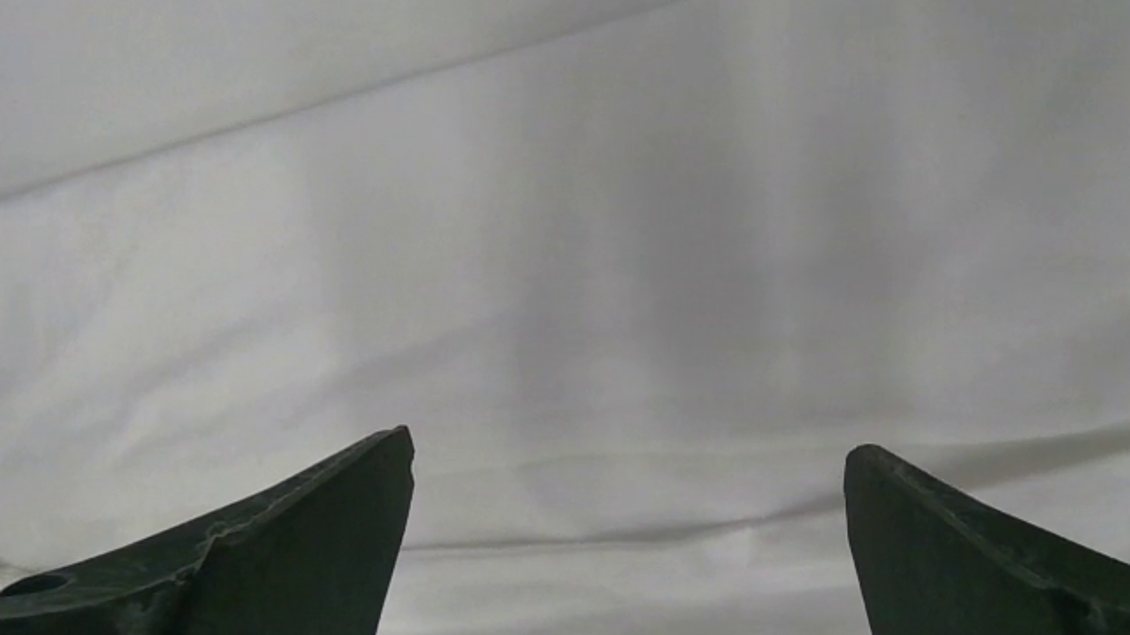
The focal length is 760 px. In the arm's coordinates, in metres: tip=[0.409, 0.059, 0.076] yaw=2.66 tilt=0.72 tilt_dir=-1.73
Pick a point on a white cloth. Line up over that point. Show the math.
White cloth: at (879, 200)
Going straight down, the gripper lands at: (686, 388)
Gap right in the image ≈ 0.047 m
Gap up in the image ≈ 0.049 m
Image right, in the arm's axes = (cos(yaw), sin(yaw)) = (cos(2.66), sin(2.66)) = (-0.886, 0.463)
Image up, in the arm's axes = (-sin(yaw), cos(yaw)) = (-0.463, -0.886)
Move = gap right · image right + gap up · image up = 0.047 · (-0.886, 0.463) + 0.049 · (-0.463, -0.886) = (-0.064, -0.022) m
Goal = tip + move = (0.409, 0.059) + (-0.064, -0.022) = (0.345, 0.037) m
Length of the move = √((-0.064)² + (-0.022)²) = 0.068 m
Lined up before the move (within 0.02 m)? 0.068 ≥ 0.02, so no
